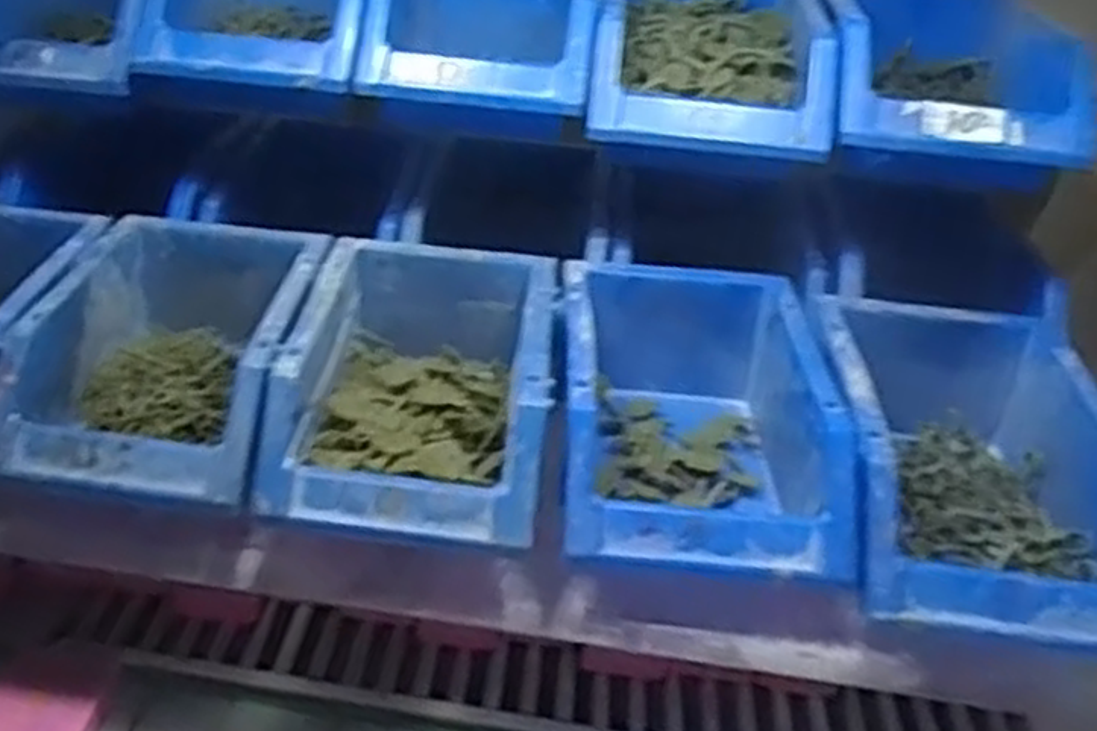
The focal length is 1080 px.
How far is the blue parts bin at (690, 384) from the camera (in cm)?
52.7
